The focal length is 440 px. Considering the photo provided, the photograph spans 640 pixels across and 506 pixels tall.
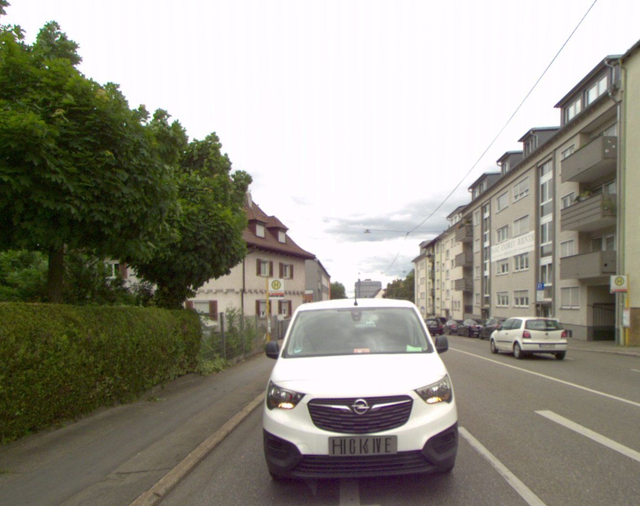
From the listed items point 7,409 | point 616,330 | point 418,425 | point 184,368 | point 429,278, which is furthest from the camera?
point 429,278

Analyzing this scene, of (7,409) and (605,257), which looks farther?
(605,257)

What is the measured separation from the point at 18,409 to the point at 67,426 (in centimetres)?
111

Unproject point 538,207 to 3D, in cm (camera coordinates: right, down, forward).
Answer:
(1517, -309, 2968)

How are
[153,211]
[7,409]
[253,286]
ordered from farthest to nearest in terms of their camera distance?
1. [253,286]
2. [153,211]
3. [7,409]

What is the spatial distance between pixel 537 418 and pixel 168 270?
25.8ft

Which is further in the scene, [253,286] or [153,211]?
[253,286]

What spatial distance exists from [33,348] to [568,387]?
377 inches

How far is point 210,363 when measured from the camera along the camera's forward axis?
12.2 meters

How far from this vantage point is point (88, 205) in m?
6.01

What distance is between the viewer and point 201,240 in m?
9.82

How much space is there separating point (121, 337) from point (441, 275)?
194 ft

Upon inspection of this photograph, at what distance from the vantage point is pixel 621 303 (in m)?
19.7

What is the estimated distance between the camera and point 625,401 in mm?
7130

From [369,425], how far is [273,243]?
30.6 meters

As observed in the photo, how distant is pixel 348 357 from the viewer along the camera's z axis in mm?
4789

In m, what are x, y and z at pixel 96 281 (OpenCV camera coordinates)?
(-5.86, 0.85, 12.41)

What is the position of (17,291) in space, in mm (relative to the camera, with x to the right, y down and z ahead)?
(-7066, 995, 11191)

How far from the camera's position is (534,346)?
1267 cm

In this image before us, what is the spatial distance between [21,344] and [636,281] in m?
22.3

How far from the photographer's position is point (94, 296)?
11.1 metres

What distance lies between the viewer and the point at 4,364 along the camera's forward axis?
4863 millimetres

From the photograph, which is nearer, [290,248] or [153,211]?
[153,211]
